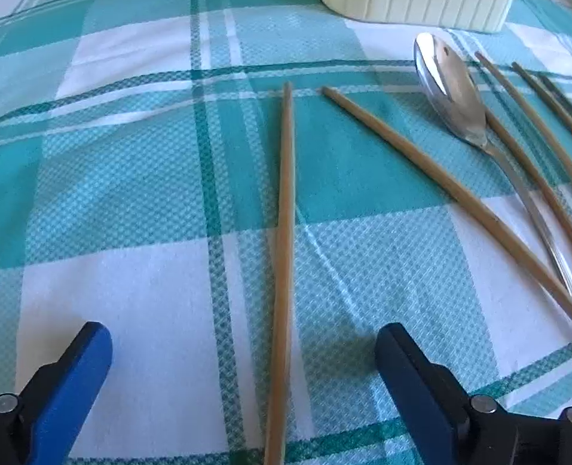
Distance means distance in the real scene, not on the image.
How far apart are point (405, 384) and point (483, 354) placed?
1.90 inches

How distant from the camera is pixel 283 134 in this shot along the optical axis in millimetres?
158

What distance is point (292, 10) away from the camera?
21.7cm

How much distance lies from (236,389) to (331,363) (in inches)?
1.24

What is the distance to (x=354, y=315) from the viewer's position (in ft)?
0.41

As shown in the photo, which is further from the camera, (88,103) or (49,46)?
(49,46)

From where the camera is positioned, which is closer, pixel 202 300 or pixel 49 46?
pixel 202 300

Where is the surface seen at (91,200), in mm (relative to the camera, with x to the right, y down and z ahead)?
(-80, -13, 137)

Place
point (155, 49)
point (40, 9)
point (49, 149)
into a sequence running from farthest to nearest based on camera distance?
point (40, 9) > point (155, 49) > point (49, 149)

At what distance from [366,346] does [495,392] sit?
56 mm

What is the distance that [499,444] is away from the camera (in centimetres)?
6.0

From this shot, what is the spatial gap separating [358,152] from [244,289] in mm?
79

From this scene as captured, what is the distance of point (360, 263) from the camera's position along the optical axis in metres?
0.13

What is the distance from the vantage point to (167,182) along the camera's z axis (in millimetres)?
144

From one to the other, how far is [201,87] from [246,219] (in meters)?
0.08

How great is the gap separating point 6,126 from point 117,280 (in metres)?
0.12

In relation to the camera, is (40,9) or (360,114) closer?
(360,114)

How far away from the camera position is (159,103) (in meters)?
0.17

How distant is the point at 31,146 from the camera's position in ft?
0.49

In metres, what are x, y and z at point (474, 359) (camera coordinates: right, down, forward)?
(0.070, 0.046, 0.118)

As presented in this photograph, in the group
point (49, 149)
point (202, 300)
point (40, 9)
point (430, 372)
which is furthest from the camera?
point (40, 9)

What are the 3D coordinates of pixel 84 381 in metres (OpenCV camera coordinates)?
(-0.056, 0.043, 0.087)

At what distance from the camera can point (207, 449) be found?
9.9 cm
